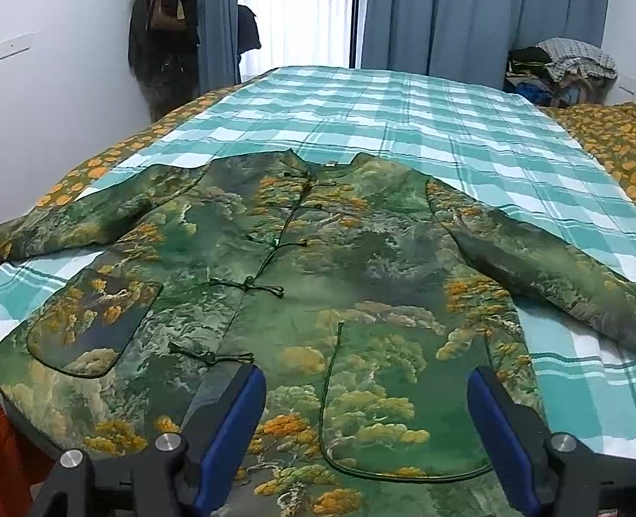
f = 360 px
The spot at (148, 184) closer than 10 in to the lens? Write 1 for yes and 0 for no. 0
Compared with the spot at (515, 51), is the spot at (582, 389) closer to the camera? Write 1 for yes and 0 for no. 1
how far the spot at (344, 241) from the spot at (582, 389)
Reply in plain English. Around 13.0 in.
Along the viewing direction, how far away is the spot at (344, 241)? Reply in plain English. About 18.1 in.
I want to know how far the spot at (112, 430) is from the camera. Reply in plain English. Around 10.1 in.
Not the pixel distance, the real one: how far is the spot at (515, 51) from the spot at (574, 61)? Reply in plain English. That's roughly 16.5 in.
